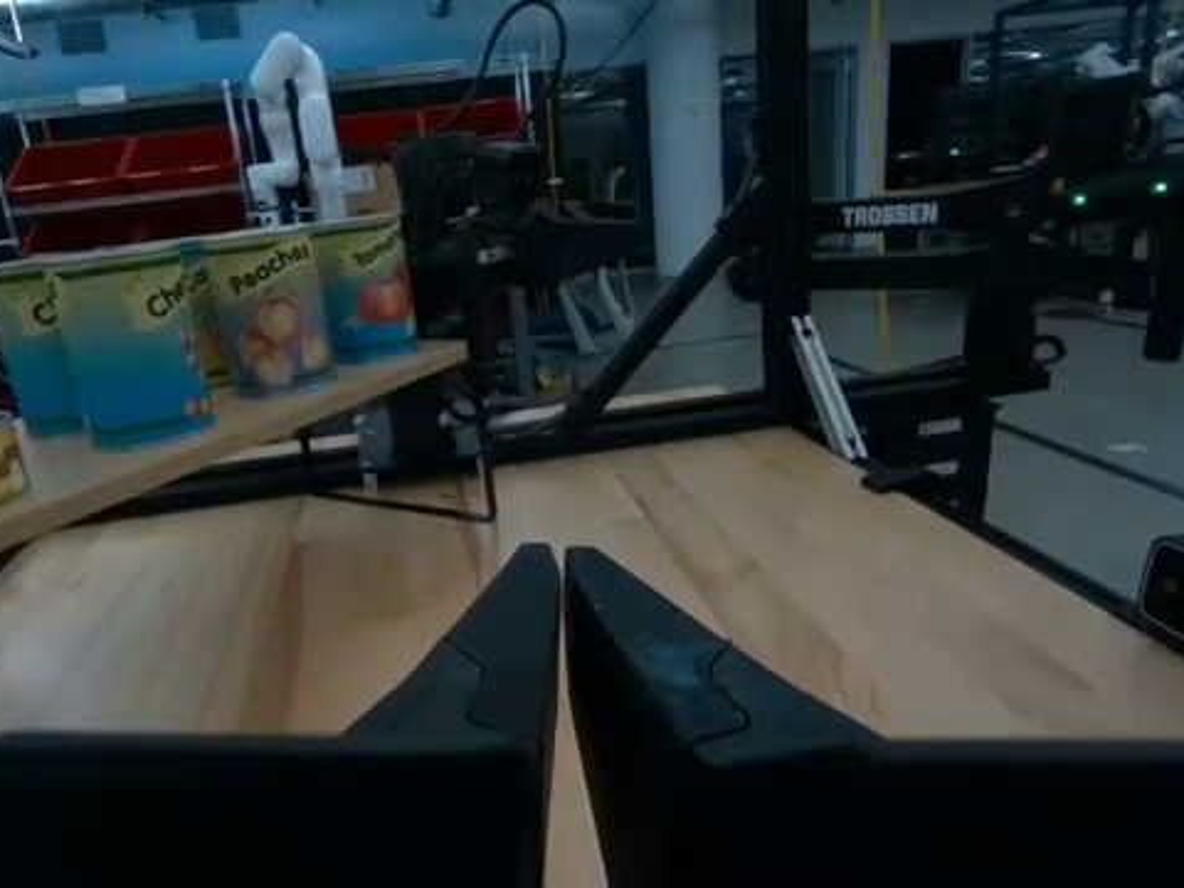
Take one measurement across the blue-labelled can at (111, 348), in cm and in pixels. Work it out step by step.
Real size ≈ 6.4 cm
Edge pixels: (67, 358), (194, 331)
Size in pixels = √((194 - 67)² + (358 - 331)²) = 130 px
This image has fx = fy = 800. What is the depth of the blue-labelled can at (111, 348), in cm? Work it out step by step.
Depth = focal length × real size / size in pixels = 800 × 6.4 / 130 = 39.4 cm
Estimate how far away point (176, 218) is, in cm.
349.2
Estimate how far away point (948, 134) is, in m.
3.791
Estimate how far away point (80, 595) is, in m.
0.594
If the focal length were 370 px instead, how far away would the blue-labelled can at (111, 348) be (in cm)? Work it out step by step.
Depth = focal length × real size / size in pixels = 370 × 6.4 / 130 = 18.2 cm
